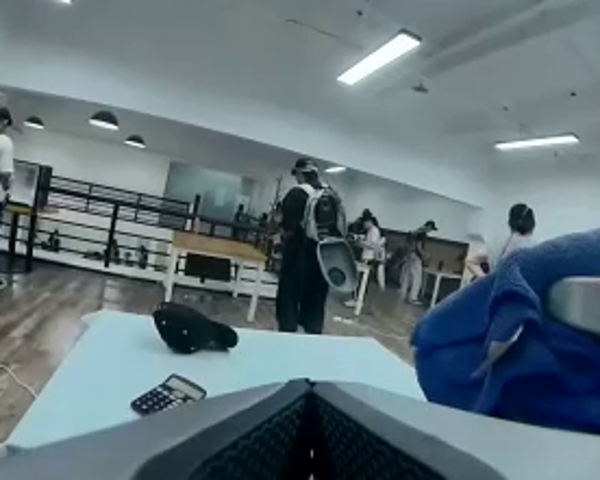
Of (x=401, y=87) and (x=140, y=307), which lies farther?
(x=401, y=87)

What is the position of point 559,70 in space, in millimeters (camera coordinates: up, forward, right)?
(1857, 2782, 2890)

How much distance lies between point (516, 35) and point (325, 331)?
391.5 cm

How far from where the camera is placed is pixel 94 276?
3.719 m

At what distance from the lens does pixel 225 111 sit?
13.751 ft

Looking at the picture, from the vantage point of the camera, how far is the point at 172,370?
2.862ft

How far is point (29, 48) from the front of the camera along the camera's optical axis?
10.424 feet

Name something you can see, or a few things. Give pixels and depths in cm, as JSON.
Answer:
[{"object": "calculator", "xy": [168, 396], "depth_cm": 70.6}]

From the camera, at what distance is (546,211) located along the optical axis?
460.4 cm

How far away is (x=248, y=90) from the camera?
4237 mm

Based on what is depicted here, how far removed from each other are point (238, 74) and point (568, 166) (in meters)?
5.315

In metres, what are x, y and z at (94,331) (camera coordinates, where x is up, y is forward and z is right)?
(-0.298, 0.942, -0.655)

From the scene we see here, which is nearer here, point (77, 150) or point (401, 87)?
point (401, 87)

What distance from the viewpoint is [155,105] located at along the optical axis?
3891 mm

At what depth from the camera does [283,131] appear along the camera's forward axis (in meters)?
4.498

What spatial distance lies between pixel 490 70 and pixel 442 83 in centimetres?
74.7

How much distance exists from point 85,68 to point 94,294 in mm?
2869

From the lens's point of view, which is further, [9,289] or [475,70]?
[475,70]
